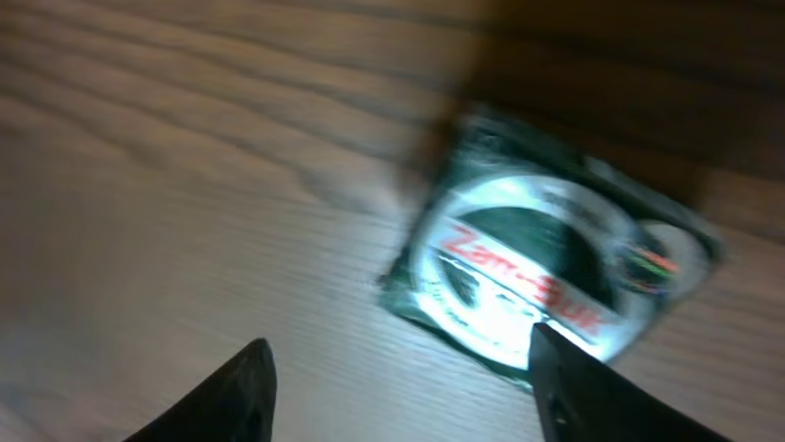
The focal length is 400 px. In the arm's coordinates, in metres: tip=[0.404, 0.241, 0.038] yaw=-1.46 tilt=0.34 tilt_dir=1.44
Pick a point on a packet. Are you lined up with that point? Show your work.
Packet: at (552, 244)
Going straight down, the gripper lands at: (411, 319)
Gap right in the image ≈ 0.033 m
Gap up in the image ≈ 0.028 m
Image right, in the arm's axes = (cos(yaw), sin(yaw)) = (cos(-1.46), sin(-1.46)) = (0.111, -0.994)
Image up, in the arm's axes = (-sin(yaw), cos(yaw)) = (0.994, 0.111)
Move = gap right * image right + gap up * image up = 0.033 * (0.111, -0.994) + 0.028 * (0.994, 0.111) = (0.031, -0.030) m
Goal = tip + move = (0.404, 0.241) + (0.031, -0.030) = (0.435, 0.211) m
Distance to move = sqrt(0.031^2 + (-0.030)^2) = 0.043 m
Lined up (within 0.02 m)? 0.043 >= 0.02, so no
